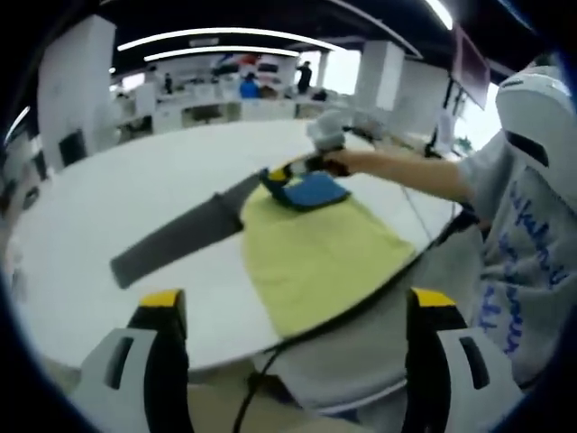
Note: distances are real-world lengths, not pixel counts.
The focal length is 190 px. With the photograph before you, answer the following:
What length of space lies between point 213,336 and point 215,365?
0.046 metres

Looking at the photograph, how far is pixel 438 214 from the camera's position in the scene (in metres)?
0.555

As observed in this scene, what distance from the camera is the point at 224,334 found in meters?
0.224

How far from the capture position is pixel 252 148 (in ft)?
2.496

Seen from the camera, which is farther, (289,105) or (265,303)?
(289,105)

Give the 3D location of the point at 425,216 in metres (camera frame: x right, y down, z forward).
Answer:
(0.438, 0.016, 0.535)

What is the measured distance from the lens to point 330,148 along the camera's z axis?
0.354m

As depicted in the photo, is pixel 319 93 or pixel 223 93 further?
pixel 319 93

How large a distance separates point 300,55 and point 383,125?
4.730m

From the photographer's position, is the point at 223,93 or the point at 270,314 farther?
the point at 223,93

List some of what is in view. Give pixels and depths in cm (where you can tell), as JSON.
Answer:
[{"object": "yellow garment", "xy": [315, 257], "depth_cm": 36.2}, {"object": "grey printed shirt", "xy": [527, 262]}, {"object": "white table", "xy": [108, 180]}, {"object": "dark sleeve-like strip", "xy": [171, 242], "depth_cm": 33.5}, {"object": "blue sleeve", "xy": [312, 191], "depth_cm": 53.8}]

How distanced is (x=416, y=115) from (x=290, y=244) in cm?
534.7

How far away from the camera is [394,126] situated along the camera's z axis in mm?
4511

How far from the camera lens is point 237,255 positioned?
13.50 inches

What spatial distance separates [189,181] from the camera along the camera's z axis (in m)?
0.513

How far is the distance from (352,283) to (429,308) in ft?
0.868

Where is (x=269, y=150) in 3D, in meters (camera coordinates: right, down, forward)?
(-0.107, -0.251, 0.757)

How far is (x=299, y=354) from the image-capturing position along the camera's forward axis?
0.721 ft
